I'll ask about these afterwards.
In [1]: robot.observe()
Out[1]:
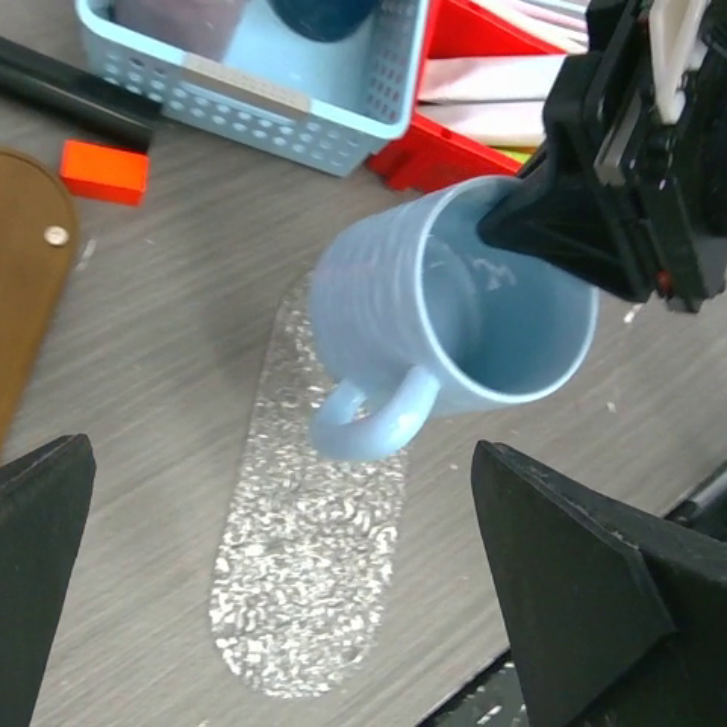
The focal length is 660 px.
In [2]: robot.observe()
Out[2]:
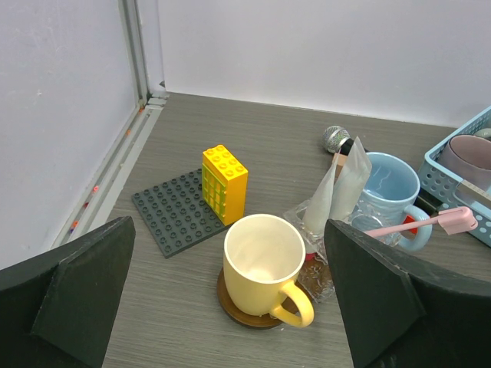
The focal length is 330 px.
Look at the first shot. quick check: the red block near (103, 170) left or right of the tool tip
left

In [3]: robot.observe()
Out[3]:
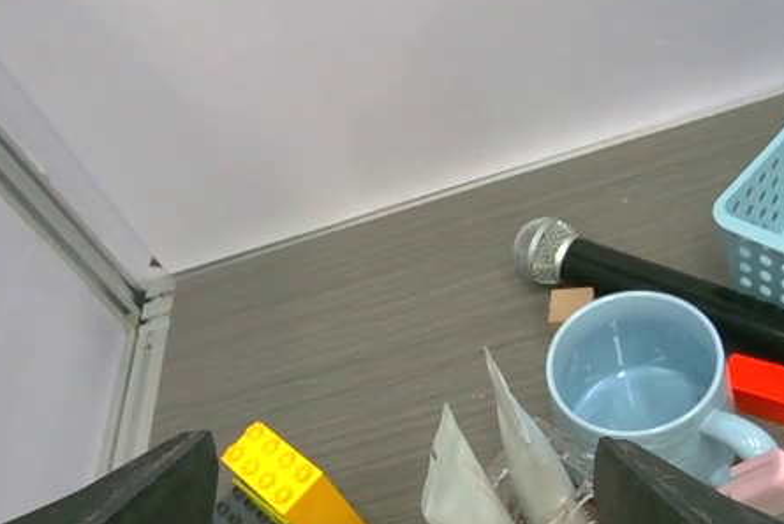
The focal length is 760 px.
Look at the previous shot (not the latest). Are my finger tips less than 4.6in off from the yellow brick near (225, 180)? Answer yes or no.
No

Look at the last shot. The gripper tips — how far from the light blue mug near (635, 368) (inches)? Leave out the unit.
13.7

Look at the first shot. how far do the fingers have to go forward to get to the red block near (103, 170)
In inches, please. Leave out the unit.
10.9

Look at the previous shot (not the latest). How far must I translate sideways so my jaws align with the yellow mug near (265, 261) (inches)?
right by 1.6

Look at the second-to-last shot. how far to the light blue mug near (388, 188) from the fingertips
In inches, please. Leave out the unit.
15.8

